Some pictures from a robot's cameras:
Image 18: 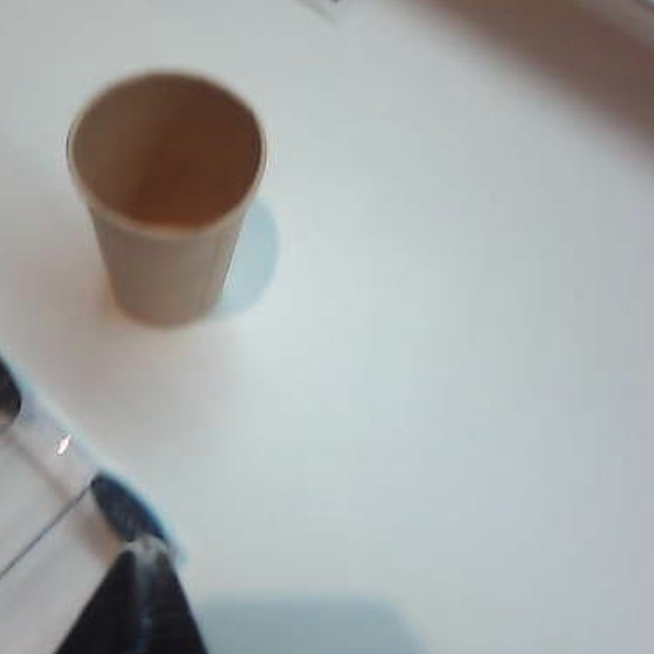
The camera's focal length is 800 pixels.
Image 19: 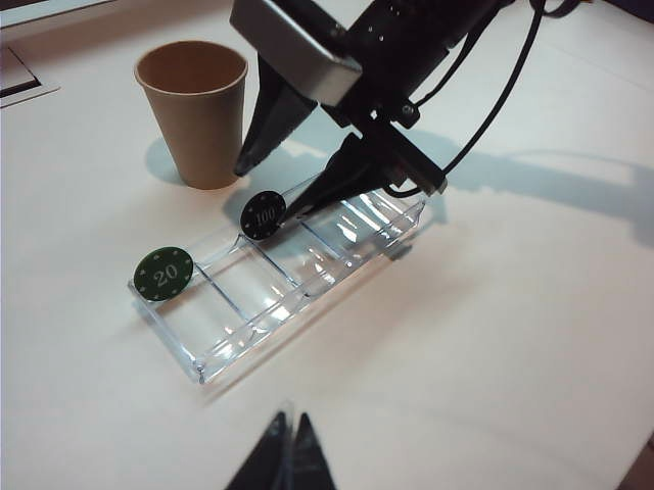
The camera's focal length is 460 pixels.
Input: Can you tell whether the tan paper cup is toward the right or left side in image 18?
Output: Left.
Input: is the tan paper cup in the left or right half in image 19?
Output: Left.
